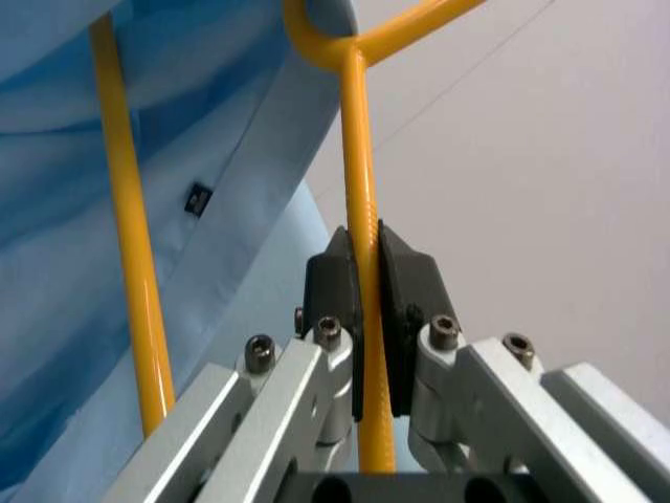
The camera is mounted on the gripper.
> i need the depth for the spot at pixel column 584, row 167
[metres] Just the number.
0.594
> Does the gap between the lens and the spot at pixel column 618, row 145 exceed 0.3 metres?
yep
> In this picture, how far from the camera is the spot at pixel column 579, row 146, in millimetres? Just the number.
598
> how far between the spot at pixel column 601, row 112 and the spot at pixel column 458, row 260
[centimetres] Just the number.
31.5
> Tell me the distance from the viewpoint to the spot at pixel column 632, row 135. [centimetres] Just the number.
58.3
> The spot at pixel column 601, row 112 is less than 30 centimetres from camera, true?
nope
